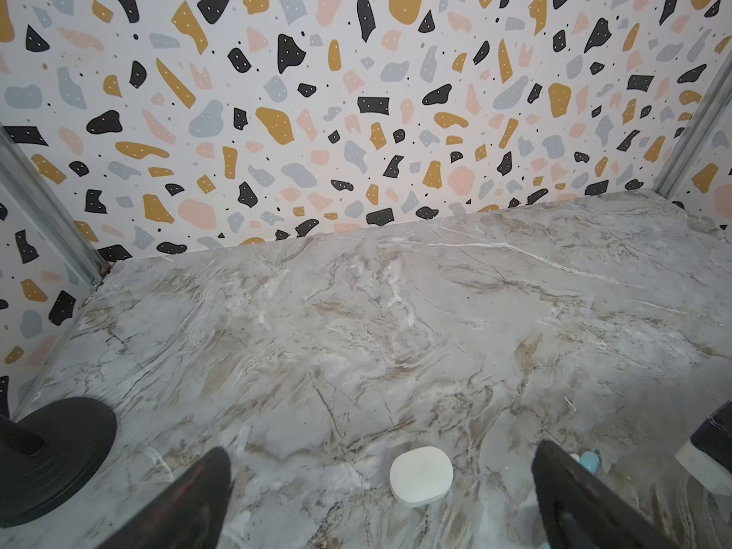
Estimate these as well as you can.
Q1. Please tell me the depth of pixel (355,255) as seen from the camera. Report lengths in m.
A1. The camera is 0.548 metres from pixel (355,255).

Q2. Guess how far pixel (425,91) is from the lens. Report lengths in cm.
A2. 50.7 centimetres.

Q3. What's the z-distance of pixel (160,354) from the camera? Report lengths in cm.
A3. 41.7 centimetres or so.

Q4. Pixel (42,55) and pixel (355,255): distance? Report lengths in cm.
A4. Looks like 45.9 centimetres.

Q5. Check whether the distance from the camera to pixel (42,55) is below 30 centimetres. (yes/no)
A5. no

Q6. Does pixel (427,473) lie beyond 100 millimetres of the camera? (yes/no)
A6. yes

